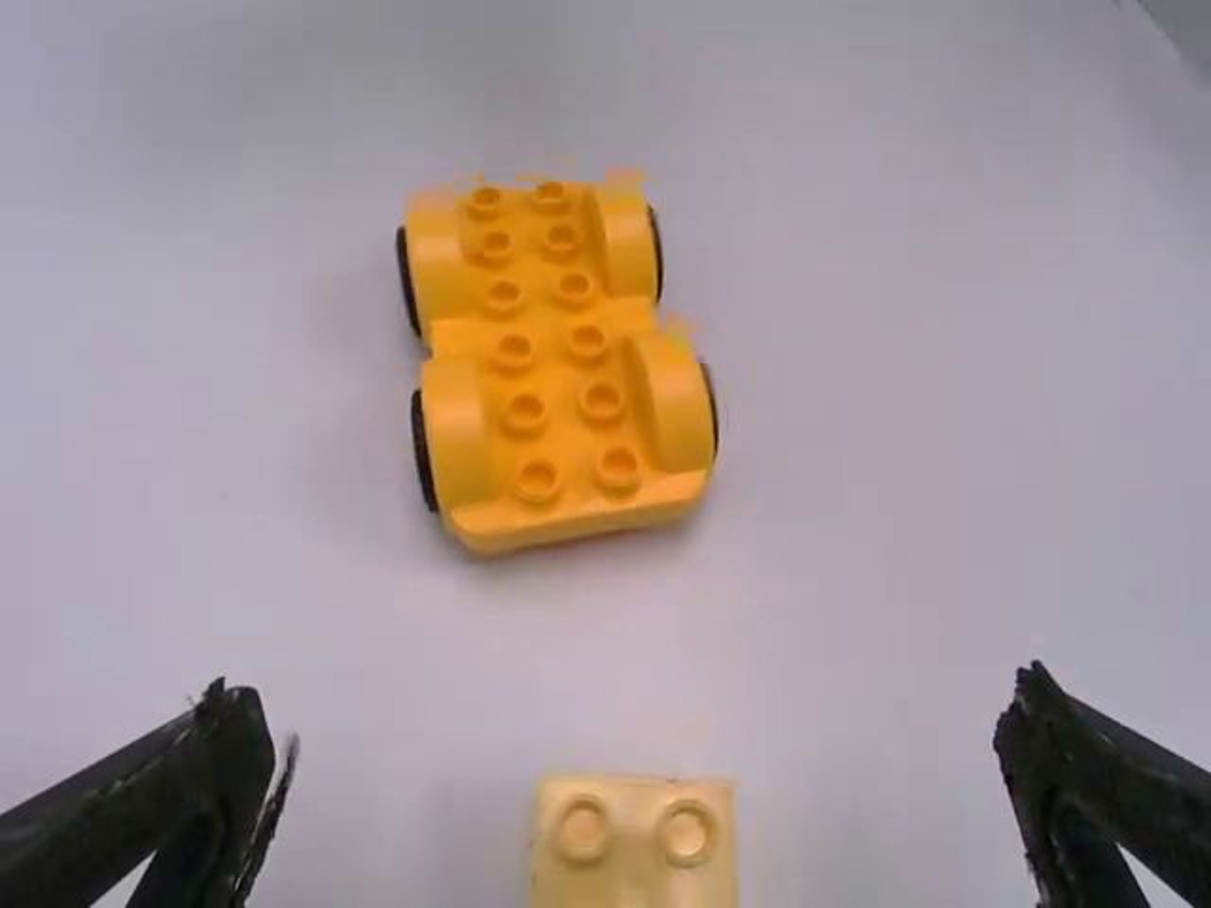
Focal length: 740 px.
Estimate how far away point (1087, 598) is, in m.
0.163
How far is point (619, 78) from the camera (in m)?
0.248
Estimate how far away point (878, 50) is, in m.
0.268
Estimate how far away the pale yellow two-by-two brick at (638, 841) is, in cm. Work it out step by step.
True size ≈ 3.1 cm
Endpoints: (534, 841), (735, 841)
Size in pixels = 735 − 534 = 201 px
Depth = focal length × true size / size in pixels = 740 × 3.1 / 201 = 11.4 cm
